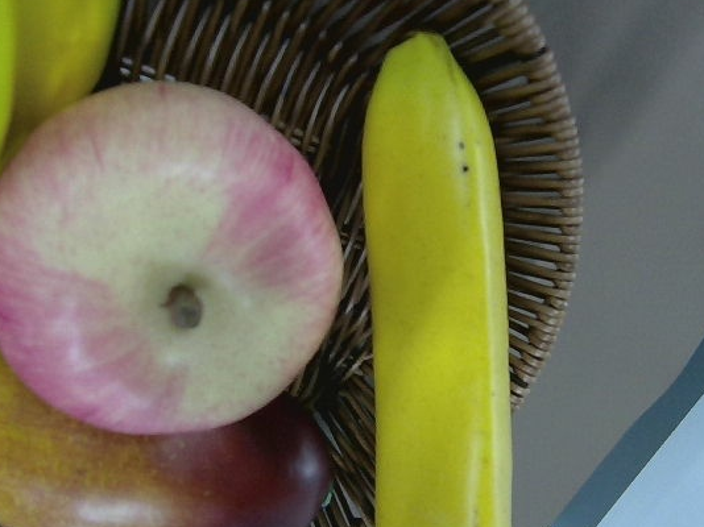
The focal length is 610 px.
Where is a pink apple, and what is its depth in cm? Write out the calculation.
Position in the image: (161, 248)
Edge pixels: (39, 395), (275, 130)
Size in pixels = sqrt((275 - 39)^2 + (395 - 130)^2) = 355 px
Actual size ≈ 7.9 cm
Depth = focal length * actual size / size in pixels = 610 * 7.9 / 355 = 13.6 cm
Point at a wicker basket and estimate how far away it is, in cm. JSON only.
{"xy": [293, 37], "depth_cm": 17.6}
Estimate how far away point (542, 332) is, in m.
0.213
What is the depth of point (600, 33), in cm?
20.9
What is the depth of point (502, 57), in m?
0.167
